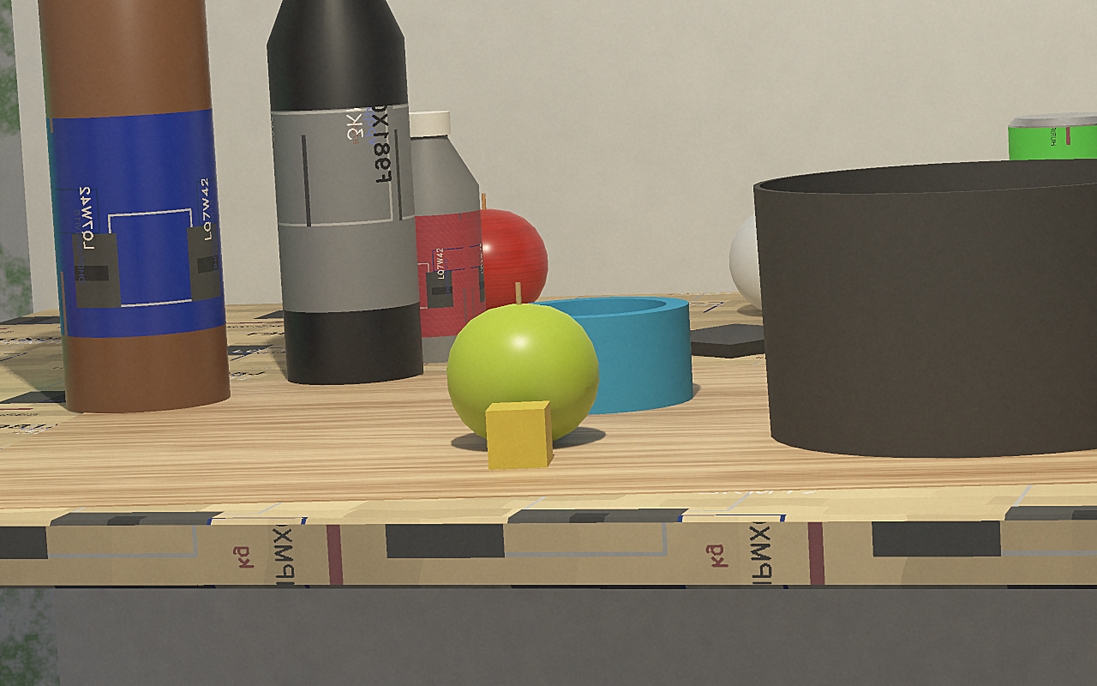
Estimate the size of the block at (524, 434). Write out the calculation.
Physical span: about 2.9 cm
Edge pixels: (486, 437), (551, 433)
Span in pixels = sqrt((551 - 486)^2 + (437 - 433)^2) = 65 px
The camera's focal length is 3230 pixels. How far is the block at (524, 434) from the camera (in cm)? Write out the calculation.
Depth = focal length * physical span / span in pixels = 3230 * 2.9 / 65 = 144.1 cm
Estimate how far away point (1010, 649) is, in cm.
214.4
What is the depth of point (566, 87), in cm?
217.8
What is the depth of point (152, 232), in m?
1.686
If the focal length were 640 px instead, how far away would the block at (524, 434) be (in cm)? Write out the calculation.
Depth = focal length * physical span / span in pixels = 640 * 2.9 / 65 = 28.6 cm
